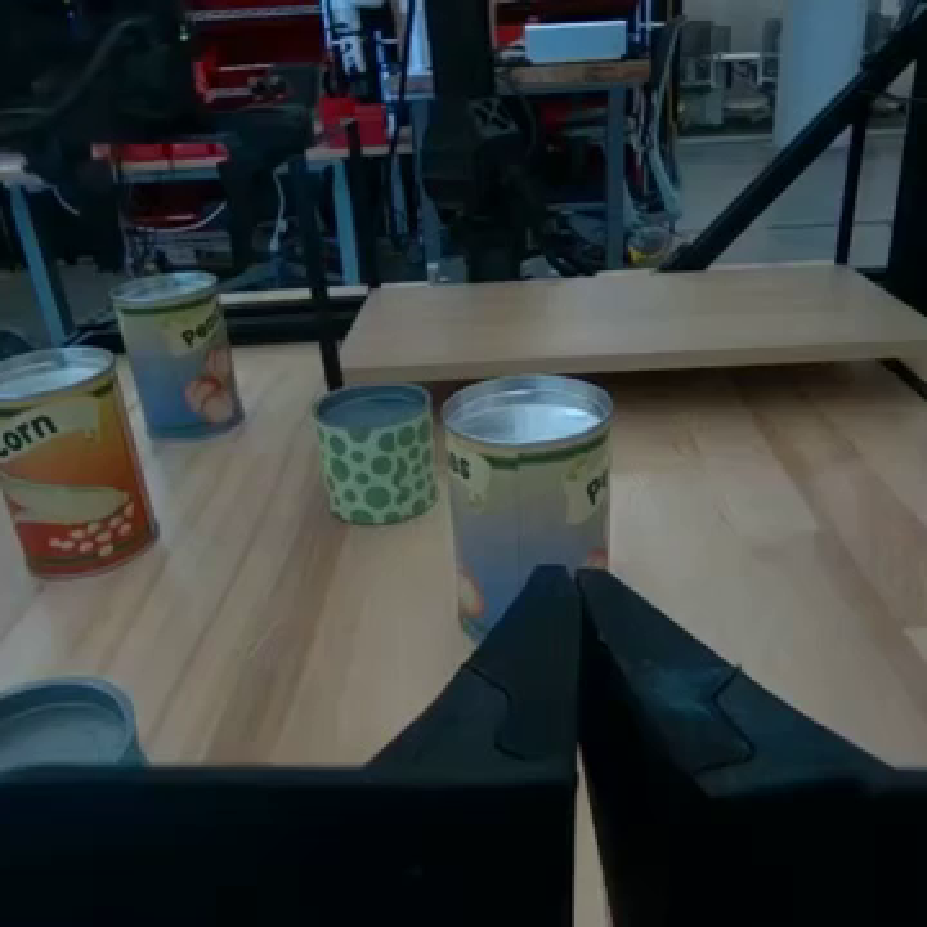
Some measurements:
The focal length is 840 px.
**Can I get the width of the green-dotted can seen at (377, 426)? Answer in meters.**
approximately 0.058 m

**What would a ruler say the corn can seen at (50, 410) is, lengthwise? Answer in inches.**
approximately 4.5 in

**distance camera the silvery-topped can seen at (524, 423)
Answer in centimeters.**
approximately 30.5 cm

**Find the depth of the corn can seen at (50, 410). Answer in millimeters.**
approximately 390 mm

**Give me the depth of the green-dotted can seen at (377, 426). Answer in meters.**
approximately 0.443 m

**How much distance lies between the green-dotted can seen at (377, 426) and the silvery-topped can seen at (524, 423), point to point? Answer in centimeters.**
approximately 15.7 cm

